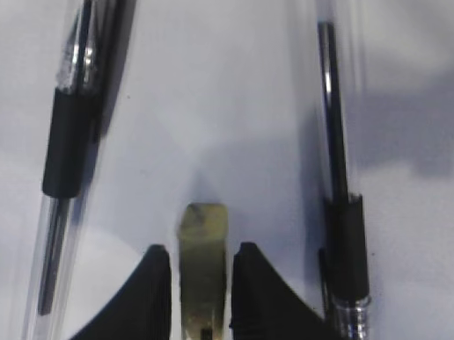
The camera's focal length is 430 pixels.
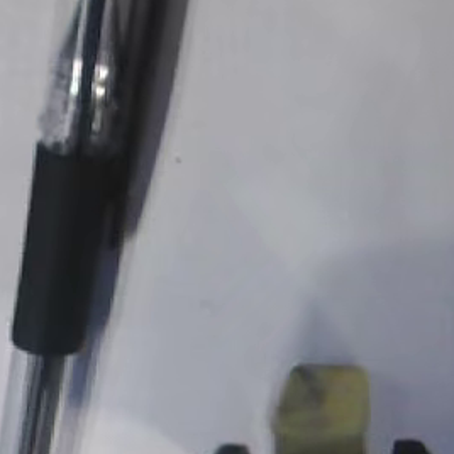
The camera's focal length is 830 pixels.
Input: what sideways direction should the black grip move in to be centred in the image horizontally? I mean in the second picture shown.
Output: right
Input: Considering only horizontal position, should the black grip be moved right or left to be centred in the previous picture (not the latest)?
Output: right
